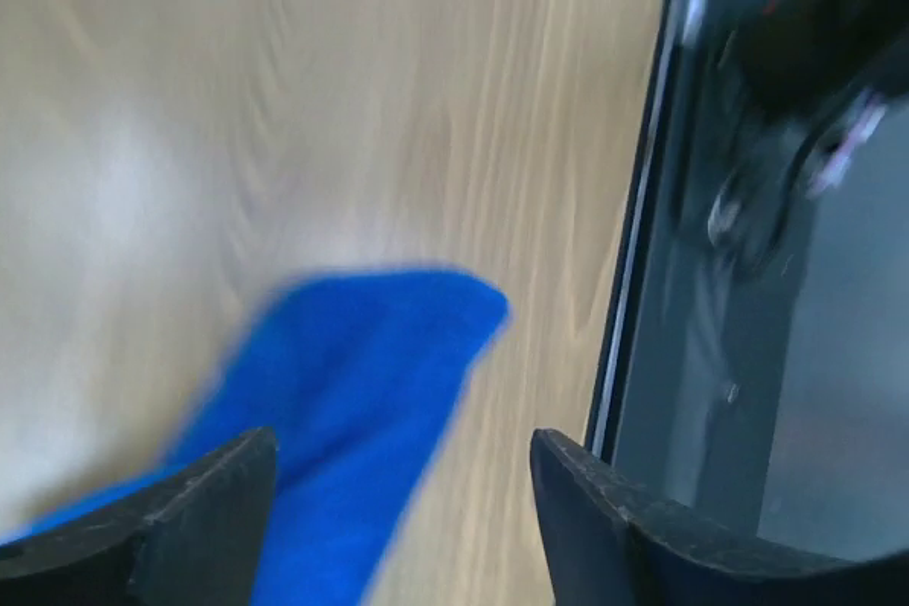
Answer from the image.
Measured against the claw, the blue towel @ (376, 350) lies left.
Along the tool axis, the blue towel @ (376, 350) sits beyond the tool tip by 4 in.
